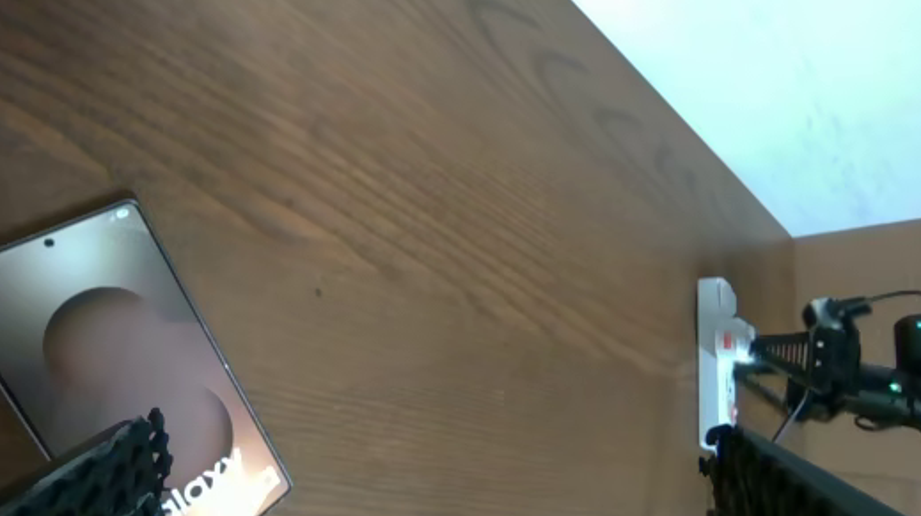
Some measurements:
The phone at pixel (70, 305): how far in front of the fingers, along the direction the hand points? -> 12.8 cm.
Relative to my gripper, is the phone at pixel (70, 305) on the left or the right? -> Left.
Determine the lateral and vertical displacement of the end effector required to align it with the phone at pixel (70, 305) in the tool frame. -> Left by 15.4 cm; down by 4.9 cm.
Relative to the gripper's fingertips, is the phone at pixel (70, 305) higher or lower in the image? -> Higher.
